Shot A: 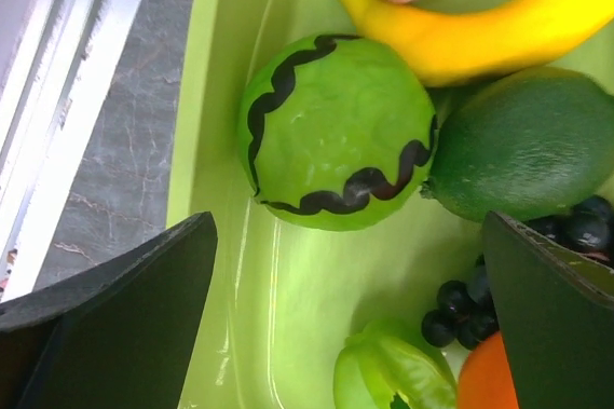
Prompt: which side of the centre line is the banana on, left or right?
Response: right

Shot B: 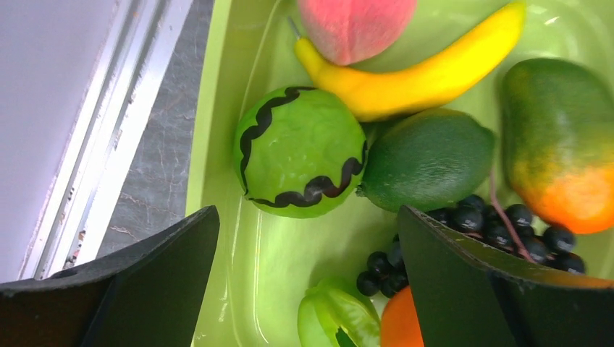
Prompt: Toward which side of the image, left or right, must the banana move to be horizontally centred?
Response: left

